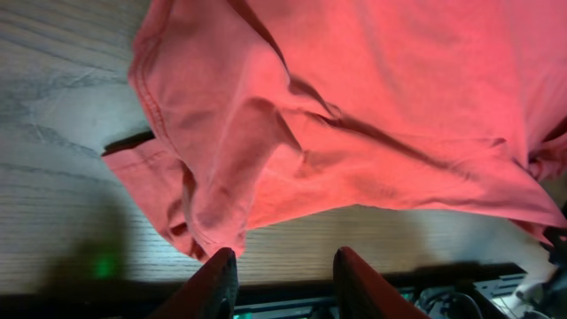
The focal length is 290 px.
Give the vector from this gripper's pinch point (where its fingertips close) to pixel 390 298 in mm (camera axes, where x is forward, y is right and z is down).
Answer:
(-35, 23, -5)

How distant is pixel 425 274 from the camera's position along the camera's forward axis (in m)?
0.444

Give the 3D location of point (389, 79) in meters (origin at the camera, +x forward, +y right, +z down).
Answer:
(0.266, 0.096, -0.075)

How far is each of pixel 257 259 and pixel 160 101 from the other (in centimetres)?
18.8

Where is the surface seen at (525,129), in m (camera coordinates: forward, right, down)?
(0.375, 0.317, -0.040)

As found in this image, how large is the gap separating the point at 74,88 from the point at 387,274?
41.3 cm

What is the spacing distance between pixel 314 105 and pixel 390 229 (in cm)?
20.8

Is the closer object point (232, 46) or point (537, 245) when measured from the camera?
point (232, 46)

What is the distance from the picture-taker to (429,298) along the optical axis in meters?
0.426

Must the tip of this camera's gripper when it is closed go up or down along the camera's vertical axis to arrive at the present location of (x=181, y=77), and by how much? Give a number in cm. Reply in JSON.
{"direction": "up", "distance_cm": 9.1}

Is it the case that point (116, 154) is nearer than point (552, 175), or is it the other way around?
point (116, 154)

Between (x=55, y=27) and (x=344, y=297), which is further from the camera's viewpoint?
(x=55, y=27)

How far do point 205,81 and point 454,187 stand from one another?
1.096 ft

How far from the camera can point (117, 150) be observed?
209mm

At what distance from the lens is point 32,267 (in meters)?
0.223

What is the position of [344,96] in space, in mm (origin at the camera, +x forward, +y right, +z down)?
(257, 52, -57)

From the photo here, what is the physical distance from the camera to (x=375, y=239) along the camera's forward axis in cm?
36.1

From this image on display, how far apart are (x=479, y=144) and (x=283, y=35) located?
28.9 cm

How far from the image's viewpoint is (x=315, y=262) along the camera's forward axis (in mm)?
339

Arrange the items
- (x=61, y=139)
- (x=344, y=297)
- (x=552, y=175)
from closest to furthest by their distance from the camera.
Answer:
(x=344, y=297) < (x=61, y=139) < (x=552, y=175)

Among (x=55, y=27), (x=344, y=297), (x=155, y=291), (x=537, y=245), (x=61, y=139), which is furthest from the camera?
(x=537, y=245)

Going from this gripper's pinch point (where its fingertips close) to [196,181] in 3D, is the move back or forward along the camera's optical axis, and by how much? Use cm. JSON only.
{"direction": "forward", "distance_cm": 12.7}

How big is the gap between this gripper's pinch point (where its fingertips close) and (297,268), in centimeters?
25.5

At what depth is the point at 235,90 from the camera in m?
0.208

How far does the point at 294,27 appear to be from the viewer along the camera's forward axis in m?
0.216

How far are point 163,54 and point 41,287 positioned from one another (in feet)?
0.705

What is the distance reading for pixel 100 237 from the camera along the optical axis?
0.232 meters
